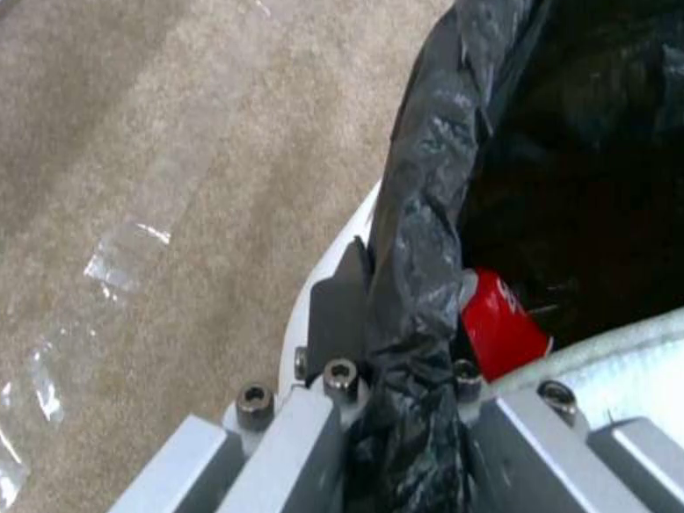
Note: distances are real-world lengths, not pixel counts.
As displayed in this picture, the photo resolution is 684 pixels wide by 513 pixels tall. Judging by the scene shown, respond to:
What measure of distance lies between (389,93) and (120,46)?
0.324 meters

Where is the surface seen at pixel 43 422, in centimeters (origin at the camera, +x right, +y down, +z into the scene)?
(-23.8, 10.0, 33.3)

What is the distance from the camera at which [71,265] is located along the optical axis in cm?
38.1

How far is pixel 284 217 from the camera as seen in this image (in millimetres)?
463

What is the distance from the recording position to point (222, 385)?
1.258 feet

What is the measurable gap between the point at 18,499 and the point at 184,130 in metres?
0.293

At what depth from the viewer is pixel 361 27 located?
0.603 m

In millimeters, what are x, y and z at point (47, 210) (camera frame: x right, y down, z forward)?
(-273, -32, 392)

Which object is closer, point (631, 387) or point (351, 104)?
point (631, 387)

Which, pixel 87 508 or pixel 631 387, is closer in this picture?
pixel 631 387

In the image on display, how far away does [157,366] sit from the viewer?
0.372m

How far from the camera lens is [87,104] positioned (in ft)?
1.449

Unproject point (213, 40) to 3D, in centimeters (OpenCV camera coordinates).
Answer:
(-15.6, -19.5, 51.9)

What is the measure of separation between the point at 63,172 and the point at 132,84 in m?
0.106

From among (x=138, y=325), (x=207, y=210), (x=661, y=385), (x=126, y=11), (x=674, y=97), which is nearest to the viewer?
(x=661, y=385)

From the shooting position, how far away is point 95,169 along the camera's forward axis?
42.0cm

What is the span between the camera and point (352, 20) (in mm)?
602

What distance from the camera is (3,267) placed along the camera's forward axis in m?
0.364

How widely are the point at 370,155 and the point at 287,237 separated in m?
0.140

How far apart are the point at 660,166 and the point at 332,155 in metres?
0.355

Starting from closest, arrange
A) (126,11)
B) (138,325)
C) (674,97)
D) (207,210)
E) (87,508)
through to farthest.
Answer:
(674,97) → (87,508) → (138,325) → (207,210) → (126,11)

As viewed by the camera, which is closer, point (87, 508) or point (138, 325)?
point (87, 508)

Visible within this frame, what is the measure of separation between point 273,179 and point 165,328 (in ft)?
0.549
